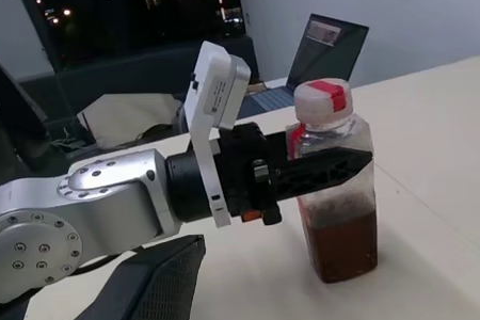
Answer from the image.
* **breadth of the cap located at (322, 100):** 3.7 cm
* **depth of the cap located at (322, 100):** 27.8 cm
* **the bottle distance to camera:** 32.8 cm
